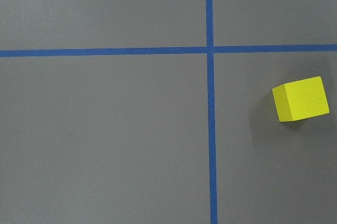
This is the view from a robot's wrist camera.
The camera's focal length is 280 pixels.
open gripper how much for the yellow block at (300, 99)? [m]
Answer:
0.066 m
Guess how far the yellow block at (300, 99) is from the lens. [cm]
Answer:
36.5 cm
